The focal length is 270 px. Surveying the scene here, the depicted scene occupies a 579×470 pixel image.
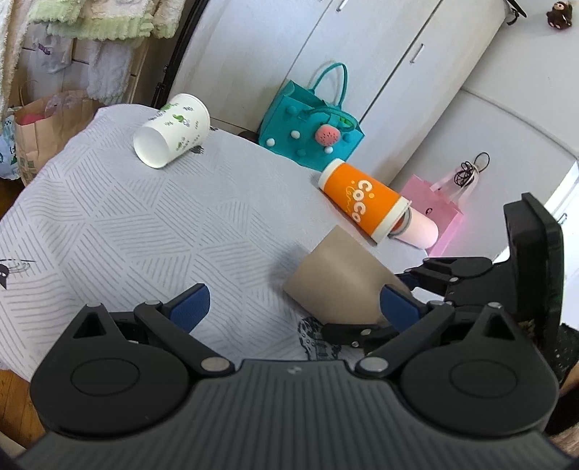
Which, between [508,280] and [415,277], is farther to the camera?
[415,277]

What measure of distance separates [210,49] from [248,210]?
2.321ft

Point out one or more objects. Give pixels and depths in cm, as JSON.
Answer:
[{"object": "teal bag", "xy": [311, 137], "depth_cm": 79.2}, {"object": "tan cup", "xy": [337, 286], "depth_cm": 20.3}, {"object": "pink cup", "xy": [420, 231], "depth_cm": 44.5}]

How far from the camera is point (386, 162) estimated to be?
116.6cm

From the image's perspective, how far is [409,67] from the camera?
2.800 ft

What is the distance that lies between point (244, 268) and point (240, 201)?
0.10 meters

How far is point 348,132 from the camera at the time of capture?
79.1 cm

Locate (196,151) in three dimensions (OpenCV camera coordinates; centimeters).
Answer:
(-12.8, -9.7, 33.5)

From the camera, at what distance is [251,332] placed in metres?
0.20

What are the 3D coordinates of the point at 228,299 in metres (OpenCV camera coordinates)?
(-0.052, 0.060, 0.207)

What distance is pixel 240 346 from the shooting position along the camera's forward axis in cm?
18.0

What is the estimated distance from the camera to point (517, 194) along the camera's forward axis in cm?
66.3

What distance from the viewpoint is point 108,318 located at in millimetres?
72

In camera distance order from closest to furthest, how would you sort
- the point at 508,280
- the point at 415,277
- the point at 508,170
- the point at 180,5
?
the point at 508,280, the point at 415,277, the point at 180,5, the point at 508,170

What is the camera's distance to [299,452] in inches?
1.32

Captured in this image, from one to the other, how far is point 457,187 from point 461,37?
664 mm

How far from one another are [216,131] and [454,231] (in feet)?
2.75

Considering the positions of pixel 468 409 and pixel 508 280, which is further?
pixel 508 280
